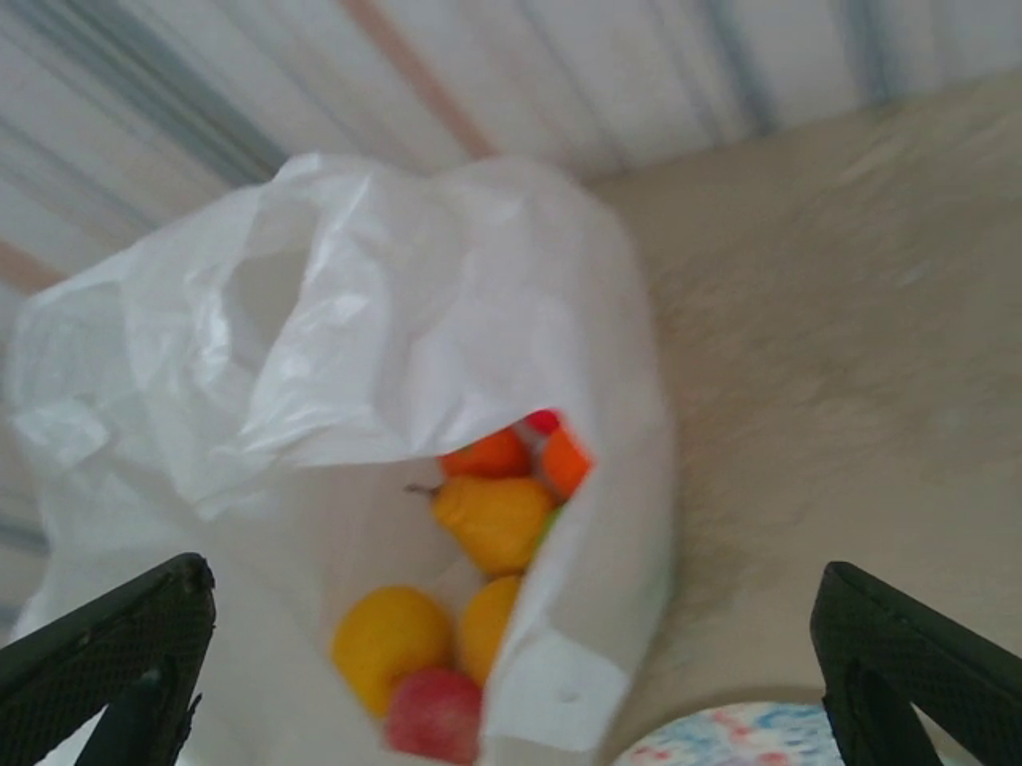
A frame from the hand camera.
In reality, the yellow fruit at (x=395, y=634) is 0.071 m wide.
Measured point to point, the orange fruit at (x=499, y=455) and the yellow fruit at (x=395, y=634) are 0.132 m apart.
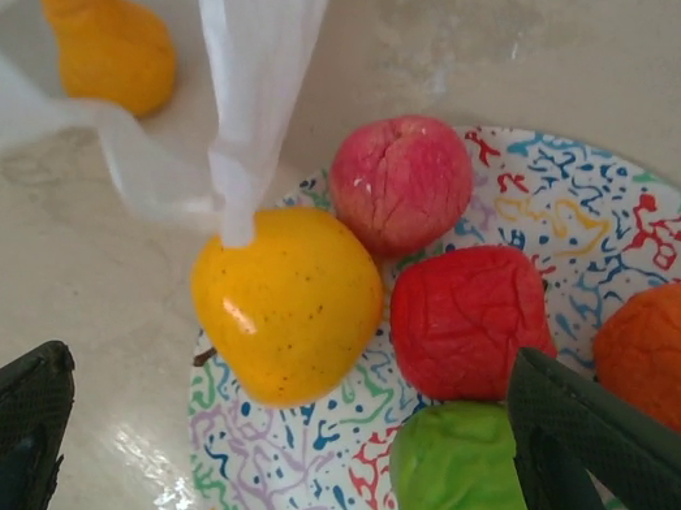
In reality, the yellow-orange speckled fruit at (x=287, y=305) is 0.069 m wide.
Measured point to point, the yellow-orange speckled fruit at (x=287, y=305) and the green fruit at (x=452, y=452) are 0.072 m apart.
